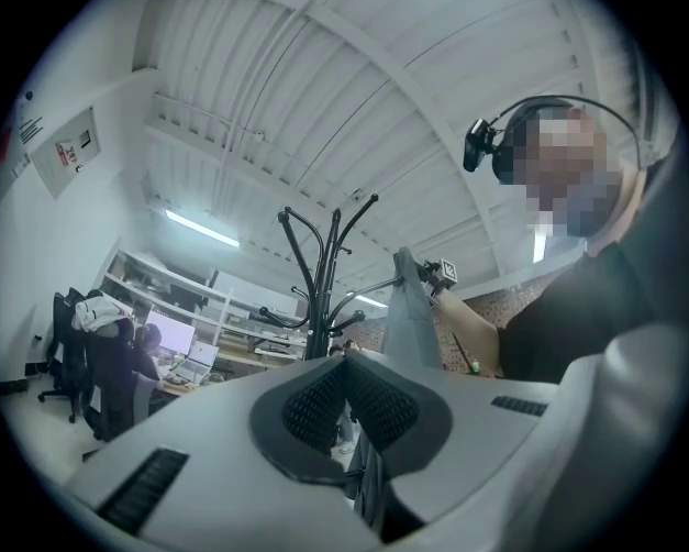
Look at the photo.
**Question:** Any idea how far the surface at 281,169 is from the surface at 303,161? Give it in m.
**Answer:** 0.28 m

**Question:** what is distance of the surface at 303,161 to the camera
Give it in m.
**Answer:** 1.43 m

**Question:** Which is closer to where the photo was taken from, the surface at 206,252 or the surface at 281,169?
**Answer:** the surface at 281,169

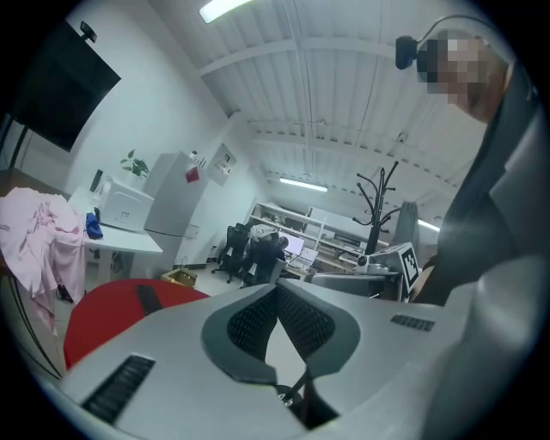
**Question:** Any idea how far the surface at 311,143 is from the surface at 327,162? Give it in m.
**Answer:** 0.68 m

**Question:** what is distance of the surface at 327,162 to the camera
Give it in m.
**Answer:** 2.46 m

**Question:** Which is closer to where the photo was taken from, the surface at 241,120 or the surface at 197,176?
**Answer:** the surface at 197,176

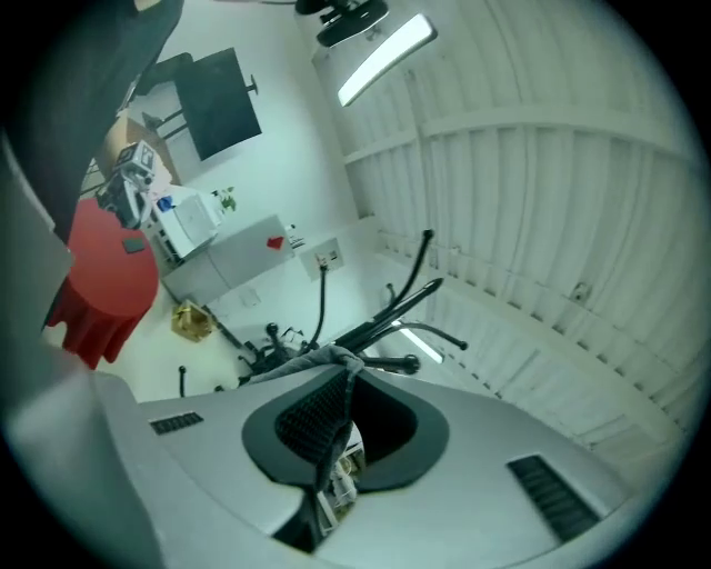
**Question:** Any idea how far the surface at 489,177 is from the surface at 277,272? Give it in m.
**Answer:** 2.50 m

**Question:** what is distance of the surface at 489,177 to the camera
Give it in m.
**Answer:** 0.93 m

